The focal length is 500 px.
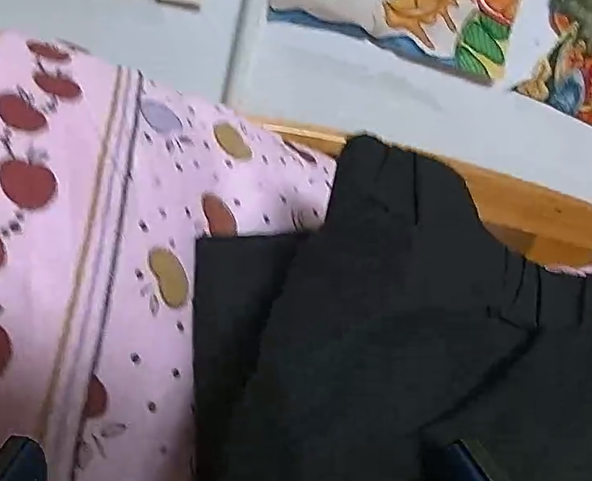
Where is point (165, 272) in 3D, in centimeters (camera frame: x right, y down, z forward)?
(-3.9, 0.9, 14.5)

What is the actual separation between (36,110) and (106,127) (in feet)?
0.085

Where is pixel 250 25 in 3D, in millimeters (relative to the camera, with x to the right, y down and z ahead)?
(-38, -203, 435)

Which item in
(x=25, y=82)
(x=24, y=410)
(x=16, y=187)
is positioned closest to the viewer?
(x=24, y=410)

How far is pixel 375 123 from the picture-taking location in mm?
505

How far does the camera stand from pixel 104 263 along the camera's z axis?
0.130m

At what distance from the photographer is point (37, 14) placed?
1.269ft

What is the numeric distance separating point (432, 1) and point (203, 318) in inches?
17.04

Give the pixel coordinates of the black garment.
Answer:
[454, 387]

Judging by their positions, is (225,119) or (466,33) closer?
(225,119)

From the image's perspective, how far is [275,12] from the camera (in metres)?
0.432

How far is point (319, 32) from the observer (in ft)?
1.471

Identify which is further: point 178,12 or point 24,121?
point 178,12

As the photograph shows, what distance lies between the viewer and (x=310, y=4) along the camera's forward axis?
432 millimetres

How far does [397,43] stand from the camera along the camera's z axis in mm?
465

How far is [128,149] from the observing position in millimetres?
161

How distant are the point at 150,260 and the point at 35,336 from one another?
0.046 meters

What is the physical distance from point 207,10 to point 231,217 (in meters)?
0.319
